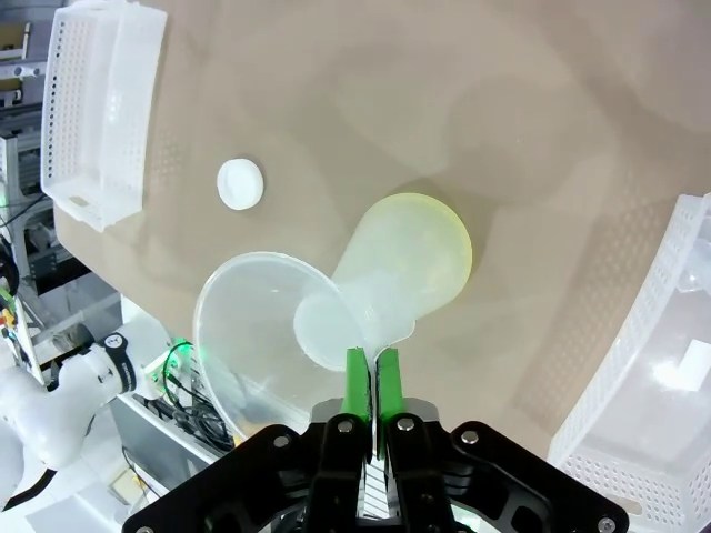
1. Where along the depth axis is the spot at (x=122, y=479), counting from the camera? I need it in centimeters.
203.1
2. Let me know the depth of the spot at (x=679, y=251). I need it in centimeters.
20.5
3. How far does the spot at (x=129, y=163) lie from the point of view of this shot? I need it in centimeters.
44.3
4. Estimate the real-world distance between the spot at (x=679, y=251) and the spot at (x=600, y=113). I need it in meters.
0.120
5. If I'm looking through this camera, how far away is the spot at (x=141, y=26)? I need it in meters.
0.352
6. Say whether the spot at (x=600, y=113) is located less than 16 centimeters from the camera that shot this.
Nope.
